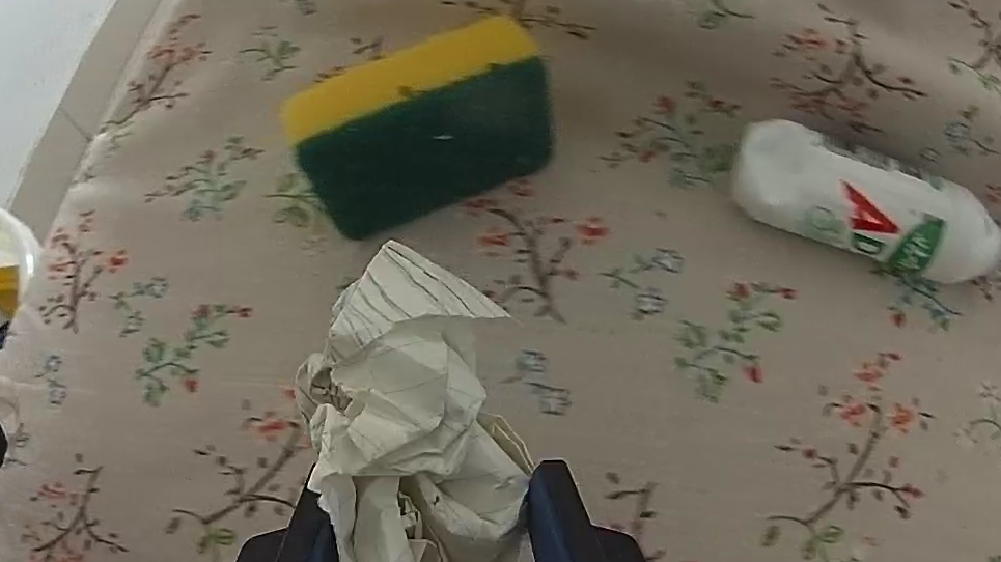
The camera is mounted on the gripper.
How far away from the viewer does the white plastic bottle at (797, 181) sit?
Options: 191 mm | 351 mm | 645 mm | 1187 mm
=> 191 mm
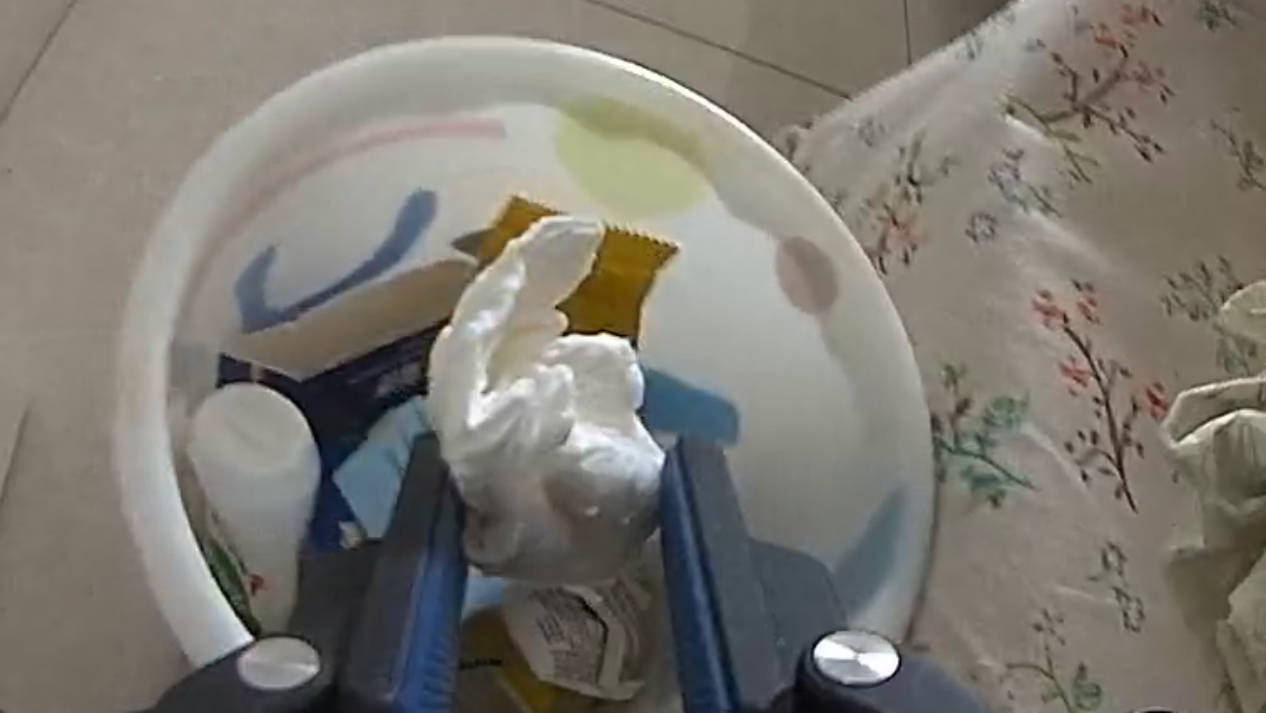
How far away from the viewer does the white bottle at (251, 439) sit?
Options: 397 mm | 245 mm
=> 245 mm
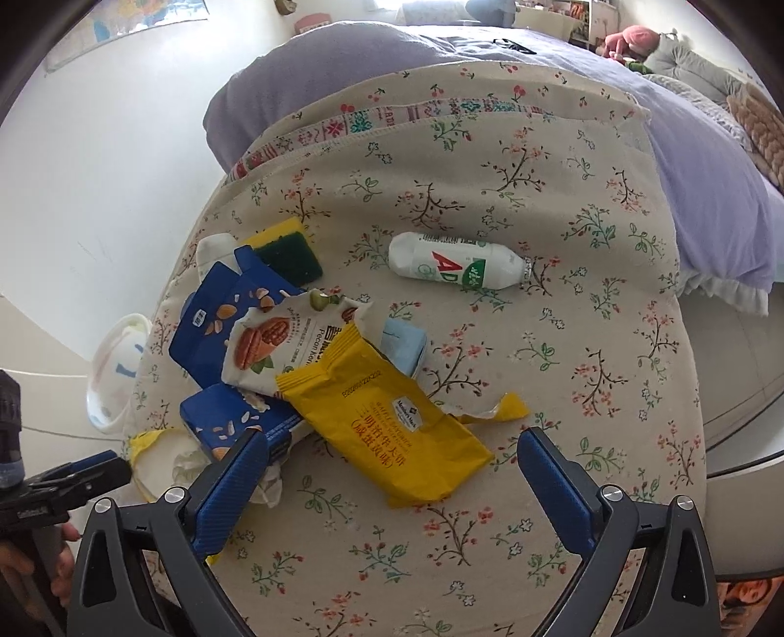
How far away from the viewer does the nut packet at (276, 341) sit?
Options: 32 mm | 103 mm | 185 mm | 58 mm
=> 185 mm
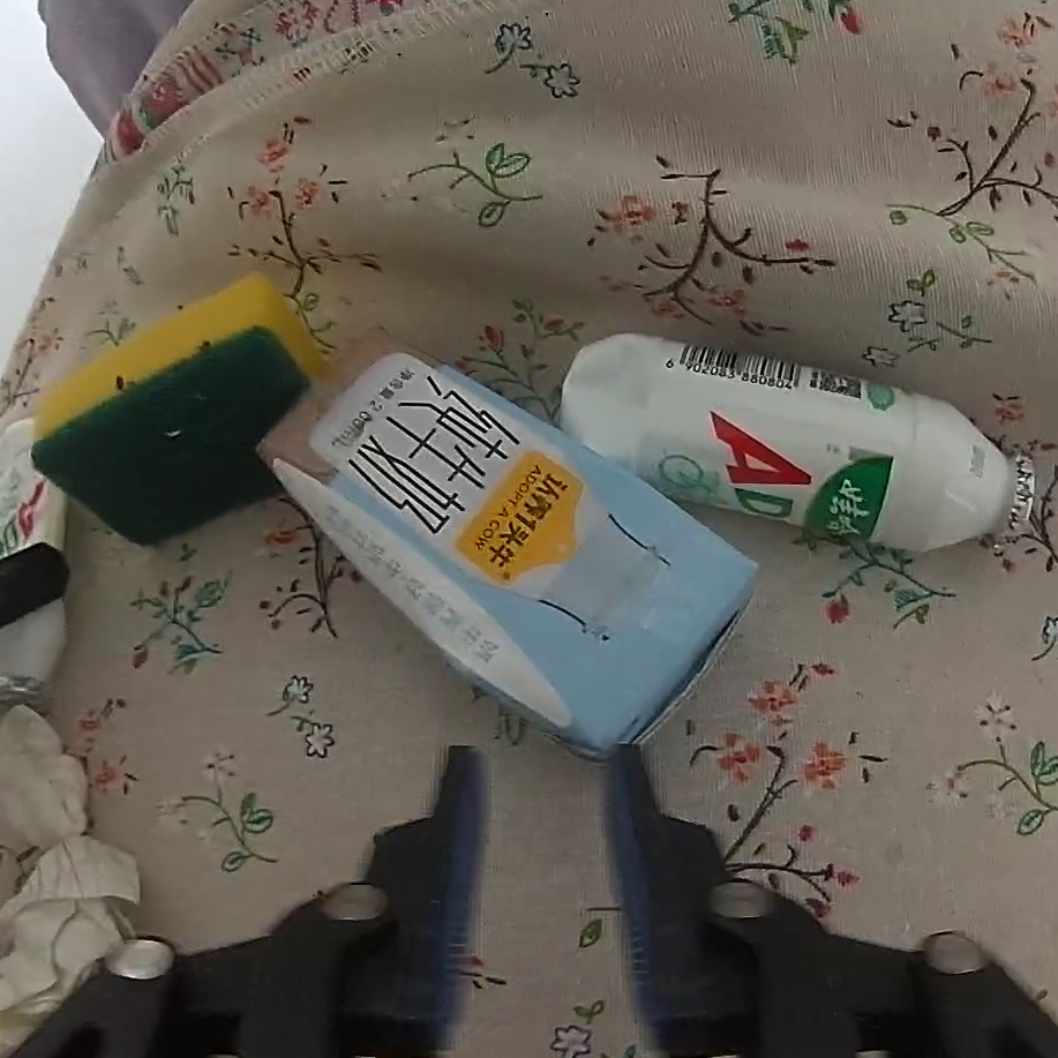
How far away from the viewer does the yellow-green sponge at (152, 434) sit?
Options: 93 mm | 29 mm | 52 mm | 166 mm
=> 166 mm
